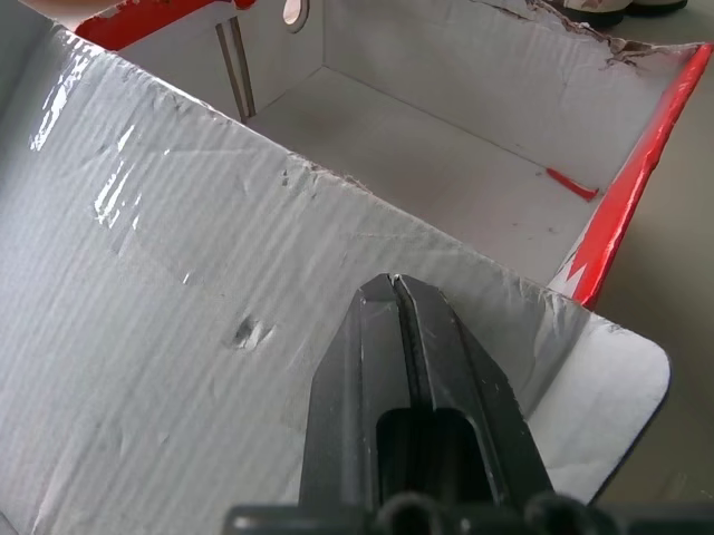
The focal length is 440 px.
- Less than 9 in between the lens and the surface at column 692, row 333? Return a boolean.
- true
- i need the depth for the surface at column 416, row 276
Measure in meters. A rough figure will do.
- Maybe 0.08 m.
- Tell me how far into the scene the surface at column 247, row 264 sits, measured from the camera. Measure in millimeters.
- Estimated at 93 mm.
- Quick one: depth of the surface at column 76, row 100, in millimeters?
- The surface at column 76, row 100 sits about 113 mm away.
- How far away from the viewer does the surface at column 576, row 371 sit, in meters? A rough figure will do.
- Maybe 0.07 m.
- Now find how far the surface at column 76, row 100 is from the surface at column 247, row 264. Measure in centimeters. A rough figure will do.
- Close to 7 cm.
